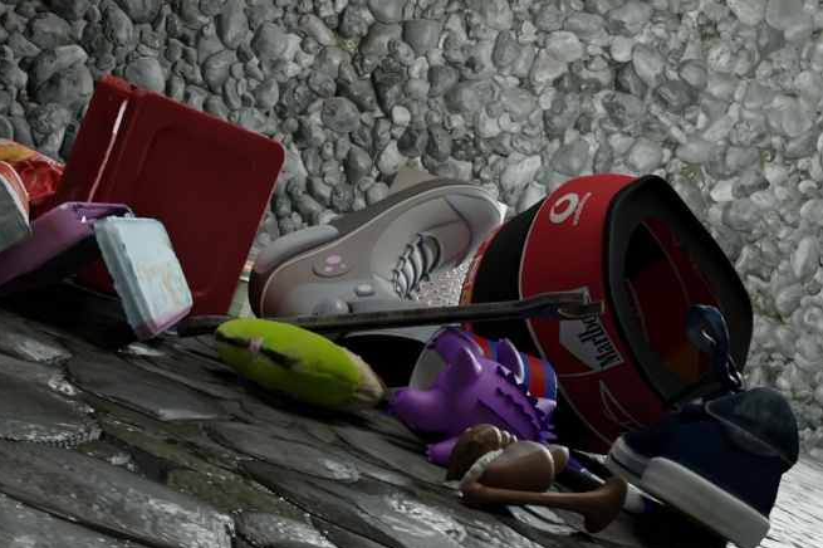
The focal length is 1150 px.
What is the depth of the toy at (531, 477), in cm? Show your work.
Edges: (450, 454), (624, 507)
Physical size parallel to the image plane ≈ 10.0 cm
Apparent size = √((624 − 450)² + (507 − 454)²) = 182 px
Depth = focal length × physical size ÷ apparent size = 1150 × 10.0 ÷ 182 = 63.2 cm
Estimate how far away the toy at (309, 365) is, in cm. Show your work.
Edges: (213, 336), (384, 391)
Physical size parallel to the image plane ≈ 11.2 cm
Apparent size = √((384 − 213)² + (391 − 336)²) = 180 px
Depth = focal length × physical size ÷ apparent size = 1150 × 11.2 ÷ 180 = 71.6 cm
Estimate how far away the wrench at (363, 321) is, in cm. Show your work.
Edges: (175, 332), (602, 303)
Physical size parallel to the image plane ≈ 27.4 cm
Apparent size = √((602 − 175)² + (332 − 303)²) = 428 px
Depth = focal length × physical size ÷ apparent size = 1150 × 27.4 ÷ 428 = 73.6 cm
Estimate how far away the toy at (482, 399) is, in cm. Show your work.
Edges: (388, 401), (556, 401)
Physical size parallel to the image plane ≈ 10.2 cm
Apparent size = 556 − 388 = 168 px
Depth = focal length × physical size ÷ apparent size = 1150 × 10.2 ÷ 168 = 69.8 cm
